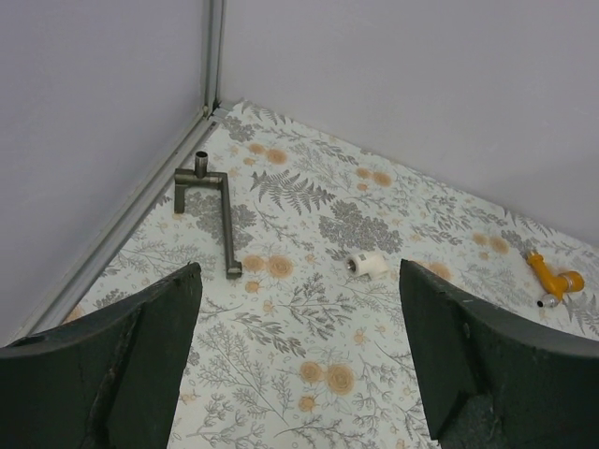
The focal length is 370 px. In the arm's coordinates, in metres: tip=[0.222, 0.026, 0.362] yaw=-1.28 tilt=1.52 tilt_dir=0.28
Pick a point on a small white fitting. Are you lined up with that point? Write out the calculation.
Small white fitting: at (371, 264)
Spot straight below the gripper: (227, 422)
Offset right in the picture ≈ 0.187 m
Offset up in the picture ≈ 0.222 m
Picture right, in the arm's axes = (cos(yaw), sin(yaw)) = (cos(-1.28), sin(-1.28)) = (0.287, -0.958)
Picture up, in the arm's axes = (-sin(yaw), cos(yaw)) = (0.958, 0.287)
Move = offset right × picture right + offset up × picture up = 0.187 × (0.287, -0.958) + 0.222 × (0.958, 0.287) = (0.266, -0.115) m
Goal = tip + move = (0.222, 0.026) + (0.266, -0.115) = (0.488, -0.089) m
Distance to move = √(0.266² + (-0.115)²) = 0.290 m
Lined up (within 0.02 m)? 0.290 ≥ 0.02, so no
